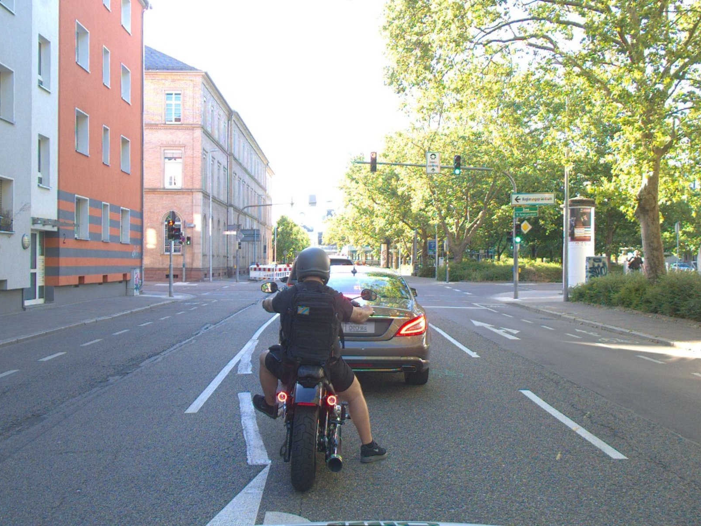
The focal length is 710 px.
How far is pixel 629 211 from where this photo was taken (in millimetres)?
26487

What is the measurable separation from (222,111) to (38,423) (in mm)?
52200

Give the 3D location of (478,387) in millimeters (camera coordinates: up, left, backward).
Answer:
(-1461, -1566, -8703)

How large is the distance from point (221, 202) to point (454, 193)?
18.5 metres

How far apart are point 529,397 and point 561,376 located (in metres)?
1.73

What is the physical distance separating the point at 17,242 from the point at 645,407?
54.2 ft

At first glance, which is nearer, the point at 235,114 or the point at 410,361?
the point at 410,361

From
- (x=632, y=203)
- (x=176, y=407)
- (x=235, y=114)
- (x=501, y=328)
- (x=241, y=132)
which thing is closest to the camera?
(x=176, y=407)

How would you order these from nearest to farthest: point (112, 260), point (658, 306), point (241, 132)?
point (658, 306)
point (112, 260)
point (241, 132)

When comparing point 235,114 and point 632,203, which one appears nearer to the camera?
point 632,203

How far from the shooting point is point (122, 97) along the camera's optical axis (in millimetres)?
28092

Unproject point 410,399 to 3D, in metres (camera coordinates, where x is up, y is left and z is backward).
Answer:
(-1.45, -0.66, -7.90)

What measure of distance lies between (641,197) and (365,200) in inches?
2185

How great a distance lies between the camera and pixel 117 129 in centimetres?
2751

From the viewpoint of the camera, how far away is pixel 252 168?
76229mm

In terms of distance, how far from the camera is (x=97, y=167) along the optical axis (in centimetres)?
2520

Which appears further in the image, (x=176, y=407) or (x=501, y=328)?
(x=501, y=328)

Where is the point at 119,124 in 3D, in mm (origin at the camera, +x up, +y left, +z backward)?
(5193, 9114, -27805)

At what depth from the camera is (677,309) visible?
18.5 meters

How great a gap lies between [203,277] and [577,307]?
30361 millimetres

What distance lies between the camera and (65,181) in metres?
22.1

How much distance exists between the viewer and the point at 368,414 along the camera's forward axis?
5.41m

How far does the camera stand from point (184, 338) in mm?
14442
